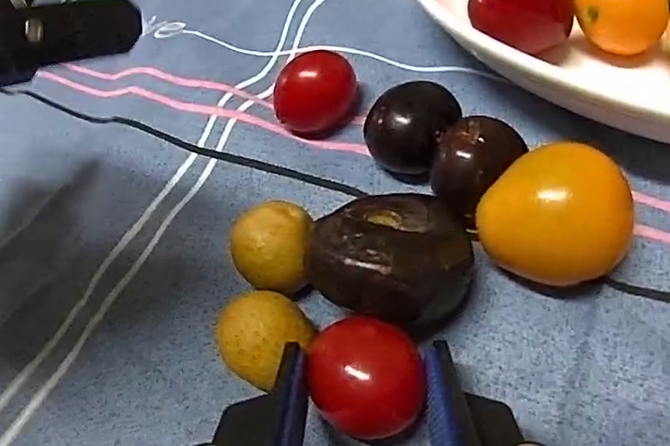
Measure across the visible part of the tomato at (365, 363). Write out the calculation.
Actual span ≈ 2.8 cm
Endpoints: (365, 316), (365, 439)
Span in pixels = 439 - 316 = 123 px
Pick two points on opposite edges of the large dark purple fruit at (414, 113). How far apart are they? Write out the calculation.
Actual span ≈ 3.2 cm
Endpoints: (383, 166), (433, 83)
Span in pixels = √((433 - 383)² + (166 - 83)²) = 97 px
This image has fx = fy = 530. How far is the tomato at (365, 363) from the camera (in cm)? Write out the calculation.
Distance = focal length × actual span / span in pixels = 530 × 2.8 / 123 = 12.1 cm
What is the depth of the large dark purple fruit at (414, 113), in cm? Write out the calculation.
Distance = focal length × actual span / span in pixels = 530 × 3.2 / 97 = 17.5 cm
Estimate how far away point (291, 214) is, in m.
0.15
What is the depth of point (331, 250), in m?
0.13
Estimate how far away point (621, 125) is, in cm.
14.6
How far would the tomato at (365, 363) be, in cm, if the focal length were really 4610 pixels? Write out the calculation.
Distance = focal length × actual span / span in pixels = 4610 × 2.8 / 123 = 104.9 cm
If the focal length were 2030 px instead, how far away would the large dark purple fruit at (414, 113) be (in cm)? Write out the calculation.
Distance = focal length × actual span / span in pixels = 2030 × 3.2 / 97 = 67.0 cm
